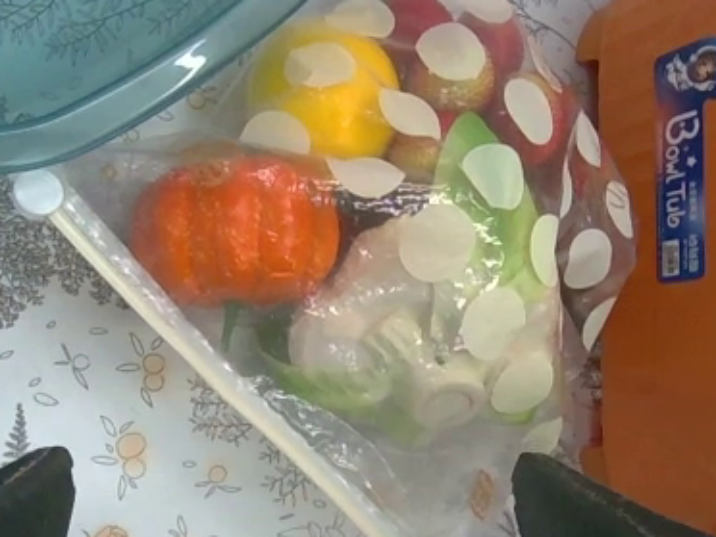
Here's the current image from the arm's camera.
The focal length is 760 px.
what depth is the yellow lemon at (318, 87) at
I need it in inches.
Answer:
11.3 in
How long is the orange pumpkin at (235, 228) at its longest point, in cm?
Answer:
7.7 cm
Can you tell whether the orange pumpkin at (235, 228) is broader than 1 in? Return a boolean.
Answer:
True
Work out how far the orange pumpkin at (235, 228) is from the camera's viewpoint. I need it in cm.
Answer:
26.5 cm
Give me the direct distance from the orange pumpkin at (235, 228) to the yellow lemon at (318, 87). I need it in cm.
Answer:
6.9 cm
